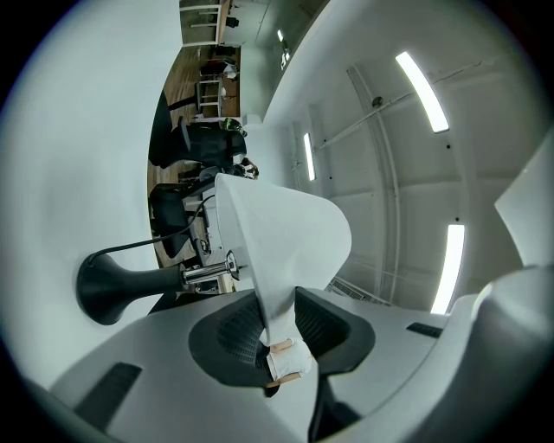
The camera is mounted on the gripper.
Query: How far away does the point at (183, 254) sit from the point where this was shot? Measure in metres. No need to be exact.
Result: Roughly 1.85 metres from the viewpoint.
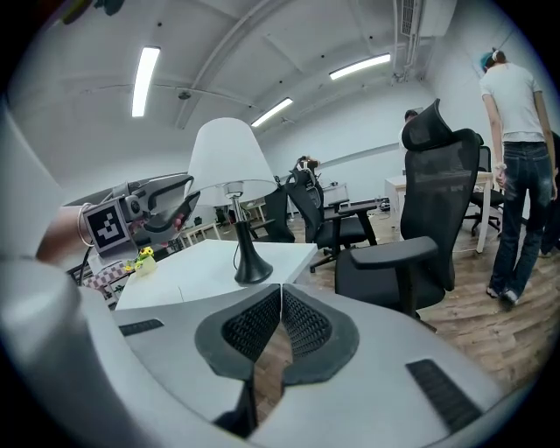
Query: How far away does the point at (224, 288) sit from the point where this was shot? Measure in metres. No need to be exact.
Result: Roughly 0.28 metres from the viewpoint.
